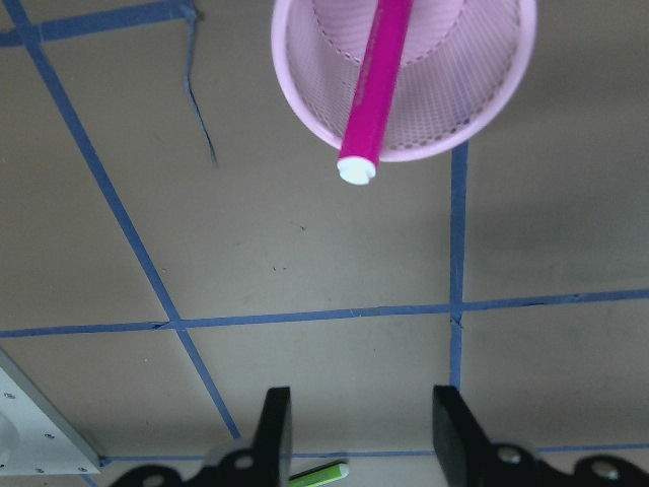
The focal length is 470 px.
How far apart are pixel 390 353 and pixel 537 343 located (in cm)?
12.6

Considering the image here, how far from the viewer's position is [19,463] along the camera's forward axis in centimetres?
59.2

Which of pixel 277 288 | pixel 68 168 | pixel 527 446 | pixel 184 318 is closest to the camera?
pixel 68 168

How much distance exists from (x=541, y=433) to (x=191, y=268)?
398mm

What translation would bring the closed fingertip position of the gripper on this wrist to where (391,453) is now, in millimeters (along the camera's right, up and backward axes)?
(63, -182, -379)

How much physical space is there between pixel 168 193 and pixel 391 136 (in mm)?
188

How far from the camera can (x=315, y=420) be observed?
1.659ft

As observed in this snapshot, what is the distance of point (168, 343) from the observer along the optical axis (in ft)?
1.430

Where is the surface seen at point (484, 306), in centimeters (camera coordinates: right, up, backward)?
(12.7, -5.1, -38.2)

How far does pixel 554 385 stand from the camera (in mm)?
442

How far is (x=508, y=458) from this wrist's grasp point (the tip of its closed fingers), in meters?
0.060

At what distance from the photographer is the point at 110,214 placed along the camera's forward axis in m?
0.344

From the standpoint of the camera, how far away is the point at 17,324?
0.431 m

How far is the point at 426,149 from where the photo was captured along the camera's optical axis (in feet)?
0.625

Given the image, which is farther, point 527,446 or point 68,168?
point 527,446

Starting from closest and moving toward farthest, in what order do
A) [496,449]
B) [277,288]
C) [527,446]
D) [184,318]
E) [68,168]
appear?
[496,449], [68,168], [277,288], [184,318], [527,446]

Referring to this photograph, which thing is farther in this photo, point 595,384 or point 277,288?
point 595,384

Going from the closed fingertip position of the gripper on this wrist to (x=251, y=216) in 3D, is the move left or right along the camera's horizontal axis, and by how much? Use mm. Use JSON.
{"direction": "left", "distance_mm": 65}

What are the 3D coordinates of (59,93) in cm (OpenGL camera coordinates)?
(-16.3, 9.1, -28.7)

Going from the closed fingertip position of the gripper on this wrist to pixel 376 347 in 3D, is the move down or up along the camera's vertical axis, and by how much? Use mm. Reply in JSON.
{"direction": "down", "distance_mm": 35}

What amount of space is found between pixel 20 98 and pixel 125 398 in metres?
0.330

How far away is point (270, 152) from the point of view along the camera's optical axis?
0.998ft

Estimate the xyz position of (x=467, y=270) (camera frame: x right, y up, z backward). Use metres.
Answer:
(0.107, -0.020, -0.357)

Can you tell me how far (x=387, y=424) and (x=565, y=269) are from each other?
0.255m

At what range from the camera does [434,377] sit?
44.5cm

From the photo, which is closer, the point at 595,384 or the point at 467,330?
the point at 467,330

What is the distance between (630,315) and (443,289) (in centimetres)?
15.3
